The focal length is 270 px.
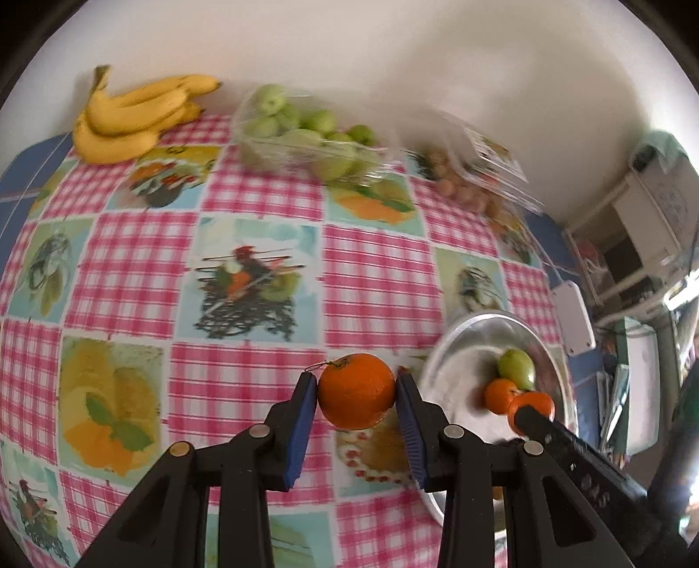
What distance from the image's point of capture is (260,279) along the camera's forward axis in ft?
0.712

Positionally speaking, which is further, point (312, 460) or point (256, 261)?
point (256, 261)

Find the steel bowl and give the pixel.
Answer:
(446, 351)

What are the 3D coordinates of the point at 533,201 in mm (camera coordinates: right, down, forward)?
(267, -127, 319)

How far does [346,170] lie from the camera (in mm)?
269

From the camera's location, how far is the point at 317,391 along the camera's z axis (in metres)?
0.108

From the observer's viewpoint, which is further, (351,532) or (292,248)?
(292,248)

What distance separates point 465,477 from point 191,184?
30.9cm

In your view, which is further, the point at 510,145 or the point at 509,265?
the point at 510,145

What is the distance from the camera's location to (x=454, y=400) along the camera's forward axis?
22.1 cm

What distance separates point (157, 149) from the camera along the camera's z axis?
249 mm

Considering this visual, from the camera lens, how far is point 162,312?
177 millimetres

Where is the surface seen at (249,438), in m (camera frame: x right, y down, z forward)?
(-0.029, 0.044, 0.066)

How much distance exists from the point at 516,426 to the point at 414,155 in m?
0.393

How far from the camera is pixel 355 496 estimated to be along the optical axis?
0.158 metres

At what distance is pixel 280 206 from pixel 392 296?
0.138 m

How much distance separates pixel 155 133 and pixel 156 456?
1.106ft

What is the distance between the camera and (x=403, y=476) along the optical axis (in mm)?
175
